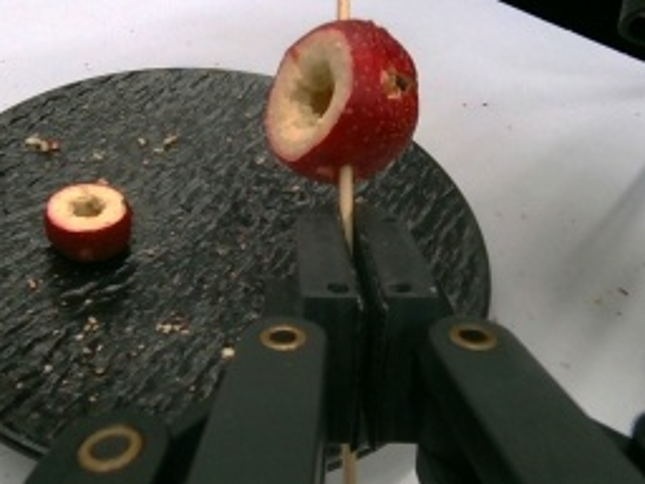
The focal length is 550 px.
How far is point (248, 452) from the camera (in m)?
0.053
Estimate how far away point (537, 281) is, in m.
0.235
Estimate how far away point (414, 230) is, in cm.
22.4
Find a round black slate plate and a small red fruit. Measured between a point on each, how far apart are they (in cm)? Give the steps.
Round black slate plate: pixel (51, 339), depth ≈ 16.5 cm
Small red fruit: pixel (86, 210), depth ≈ 19.6 cm
Gap across the image ≈ 3.9 cm
Depth gap = 19.6 - 16.5 = 3.1 cm
Straight-line distance = √(gap across the image² + depth gap²) = √(3.9² + 3.1²) = 5.0 cm
